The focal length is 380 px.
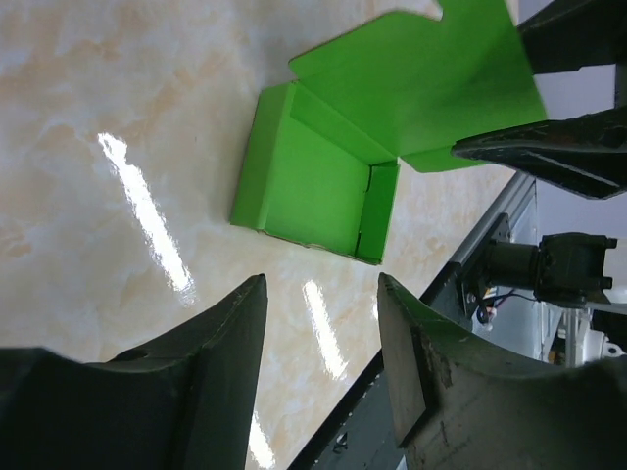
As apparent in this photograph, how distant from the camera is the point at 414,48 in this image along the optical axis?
174mm

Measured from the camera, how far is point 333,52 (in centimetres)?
18.1

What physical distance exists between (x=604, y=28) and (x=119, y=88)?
0.714ft

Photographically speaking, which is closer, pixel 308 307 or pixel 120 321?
pixel 120 321

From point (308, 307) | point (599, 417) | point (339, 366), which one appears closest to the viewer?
point (599, 417)

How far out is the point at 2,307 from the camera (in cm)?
14.0

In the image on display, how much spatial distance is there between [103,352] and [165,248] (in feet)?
0.176

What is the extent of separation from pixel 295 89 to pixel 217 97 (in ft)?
0.135

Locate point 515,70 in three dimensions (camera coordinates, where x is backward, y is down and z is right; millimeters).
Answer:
(-181, -79, 94)

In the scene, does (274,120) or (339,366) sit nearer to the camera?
(274,120)

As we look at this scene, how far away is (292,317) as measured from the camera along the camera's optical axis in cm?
26.0

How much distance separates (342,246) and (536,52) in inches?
6.72

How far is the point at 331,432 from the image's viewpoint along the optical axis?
308mm

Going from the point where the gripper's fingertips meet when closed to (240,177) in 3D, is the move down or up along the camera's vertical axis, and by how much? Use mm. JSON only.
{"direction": "up", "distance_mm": 51}

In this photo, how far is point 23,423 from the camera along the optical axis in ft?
0.115

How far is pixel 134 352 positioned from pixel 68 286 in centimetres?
10.2

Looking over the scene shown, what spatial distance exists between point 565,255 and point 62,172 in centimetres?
50.4

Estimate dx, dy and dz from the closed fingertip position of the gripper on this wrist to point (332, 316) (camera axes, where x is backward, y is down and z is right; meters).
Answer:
(-0.146, 0.043, 0.010)

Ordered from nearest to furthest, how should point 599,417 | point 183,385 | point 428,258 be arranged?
point 599,417, point 183,385, point 428,258

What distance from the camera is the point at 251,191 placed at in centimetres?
20.5

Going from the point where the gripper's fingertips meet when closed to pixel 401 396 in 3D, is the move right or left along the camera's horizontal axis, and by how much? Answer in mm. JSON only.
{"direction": "right", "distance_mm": 22}

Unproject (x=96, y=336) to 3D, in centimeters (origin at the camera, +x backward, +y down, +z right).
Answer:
(-16.6, 4.4, -9.7)

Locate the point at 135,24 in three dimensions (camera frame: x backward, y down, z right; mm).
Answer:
(-166, -92, -80)

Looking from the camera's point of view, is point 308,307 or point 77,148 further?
point 308,307

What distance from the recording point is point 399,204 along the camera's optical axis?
35.7 cm

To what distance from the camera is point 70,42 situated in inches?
5.83

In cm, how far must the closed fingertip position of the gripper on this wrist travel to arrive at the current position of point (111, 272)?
9.4
